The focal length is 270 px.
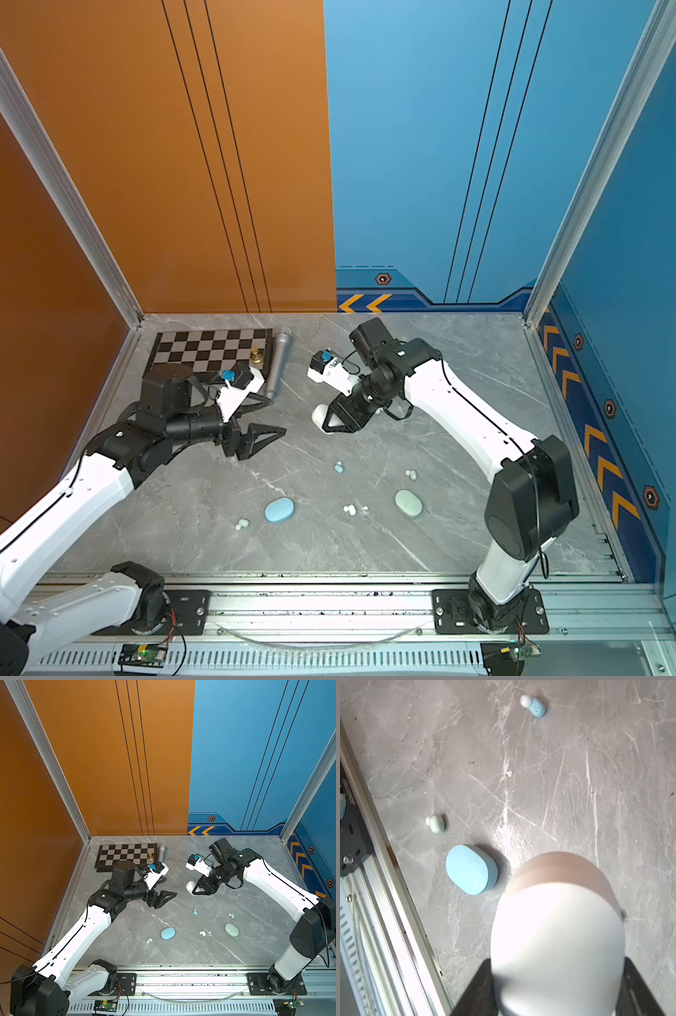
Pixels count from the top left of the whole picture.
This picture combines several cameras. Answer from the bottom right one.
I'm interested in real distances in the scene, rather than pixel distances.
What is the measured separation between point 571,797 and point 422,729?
0.230 m

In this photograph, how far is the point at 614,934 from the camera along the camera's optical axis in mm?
77

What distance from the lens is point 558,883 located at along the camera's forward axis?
7.6cm

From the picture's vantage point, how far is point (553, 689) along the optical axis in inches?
10.88

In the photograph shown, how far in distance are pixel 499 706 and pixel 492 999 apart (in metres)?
0.300

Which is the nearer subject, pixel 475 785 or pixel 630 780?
pixel 630 780

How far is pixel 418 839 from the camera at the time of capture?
1.254ft

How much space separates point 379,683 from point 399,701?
0.057m

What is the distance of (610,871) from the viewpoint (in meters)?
0.251

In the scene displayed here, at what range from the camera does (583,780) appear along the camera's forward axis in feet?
0.860

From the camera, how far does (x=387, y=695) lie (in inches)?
16.24

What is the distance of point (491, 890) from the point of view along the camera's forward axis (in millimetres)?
323

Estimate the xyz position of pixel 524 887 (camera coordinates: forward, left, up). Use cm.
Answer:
(8.0, -0.5, -1.0)

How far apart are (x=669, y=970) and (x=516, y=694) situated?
0.996ft

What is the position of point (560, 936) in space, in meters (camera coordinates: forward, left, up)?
(0.078, -0.015, -0.023)

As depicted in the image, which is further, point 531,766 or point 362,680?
point 362,680

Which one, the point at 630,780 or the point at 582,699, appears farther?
the point at 582,699
